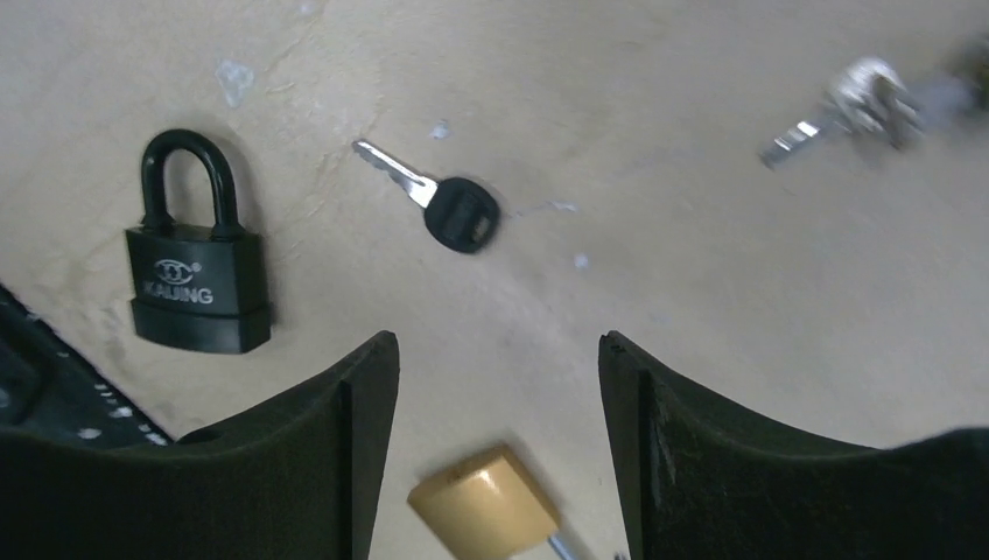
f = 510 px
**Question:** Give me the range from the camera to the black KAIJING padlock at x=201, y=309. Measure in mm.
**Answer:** 204 millimeters

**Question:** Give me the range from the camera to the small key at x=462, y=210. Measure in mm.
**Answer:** 190 millimeters

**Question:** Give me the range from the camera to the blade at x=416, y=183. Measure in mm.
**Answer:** 195 millimeters

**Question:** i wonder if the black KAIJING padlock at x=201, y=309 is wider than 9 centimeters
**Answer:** no

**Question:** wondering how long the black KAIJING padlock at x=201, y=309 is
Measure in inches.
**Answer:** 3.5 inches

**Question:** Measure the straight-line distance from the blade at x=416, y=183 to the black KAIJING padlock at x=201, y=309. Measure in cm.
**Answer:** 10.2 centimeters

